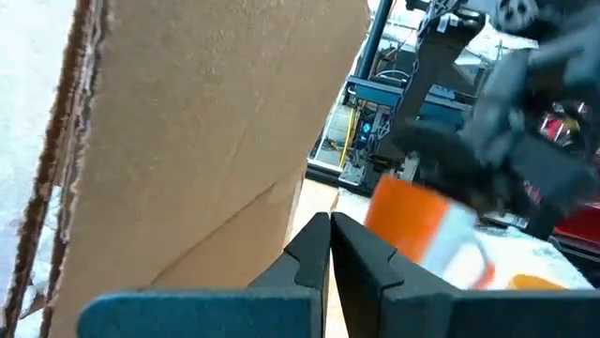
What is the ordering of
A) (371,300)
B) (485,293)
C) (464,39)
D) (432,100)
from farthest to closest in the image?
(432,100)
(464,39)
(371,300)
(485,293)

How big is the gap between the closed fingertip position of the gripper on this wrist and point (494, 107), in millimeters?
226

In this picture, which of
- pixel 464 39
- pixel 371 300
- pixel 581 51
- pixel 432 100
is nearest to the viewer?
pixel 371 300

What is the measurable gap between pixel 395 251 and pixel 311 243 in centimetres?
2.1

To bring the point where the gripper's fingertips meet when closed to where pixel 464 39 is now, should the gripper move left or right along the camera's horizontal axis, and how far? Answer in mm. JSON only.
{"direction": "right", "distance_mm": 261}

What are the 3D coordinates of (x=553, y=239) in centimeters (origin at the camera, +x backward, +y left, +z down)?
(-64.9, -54.2, 14.4)

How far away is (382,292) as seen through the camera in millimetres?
58

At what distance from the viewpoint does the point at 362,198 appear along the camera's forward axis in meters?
0.680

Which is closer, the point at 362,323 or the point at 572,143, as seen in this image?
the point at 362,323

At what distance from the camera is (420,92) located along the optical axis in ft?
1.929

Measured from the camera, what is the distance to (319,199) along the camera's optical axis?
62.0cm

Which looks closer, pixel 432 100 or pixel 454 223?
pixel 454 223

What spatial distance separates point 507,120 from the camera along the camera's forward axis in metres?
0.251

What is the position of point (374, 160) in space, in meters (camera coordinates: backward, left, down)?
(-0.703, -0.166, -0.031)

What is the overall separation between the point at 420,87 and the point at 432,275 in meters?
0.586

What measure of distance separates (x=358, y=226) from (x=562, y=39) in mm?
243

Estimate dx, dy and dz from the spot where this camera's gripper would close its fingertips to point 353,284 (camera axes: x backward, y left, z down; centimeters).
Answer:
(3.4, -0.3, 0.9)

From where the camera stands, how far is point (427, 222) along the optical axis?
0.231m

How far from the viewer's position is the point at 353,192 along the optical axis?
2.323ft

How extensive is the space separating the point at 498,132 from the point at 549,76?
0.179 ft

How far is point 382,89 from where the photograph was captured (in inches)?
44.94

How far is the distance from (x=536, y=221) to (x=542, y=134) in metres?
0.515

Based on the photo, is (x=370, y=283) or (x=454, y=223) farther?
(x=454, y=223)

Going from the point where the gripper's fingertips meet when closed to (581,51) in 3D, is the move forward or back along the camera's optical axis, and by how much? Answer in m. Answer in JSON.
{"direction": "forward", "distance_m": 0.095}

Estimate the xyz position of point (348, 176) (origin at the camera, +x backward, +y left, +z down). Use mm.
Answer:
(-764, -114, 7)

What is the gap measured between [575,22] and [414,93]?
37.9 cm

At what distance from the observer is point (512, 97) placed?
253 millimetres
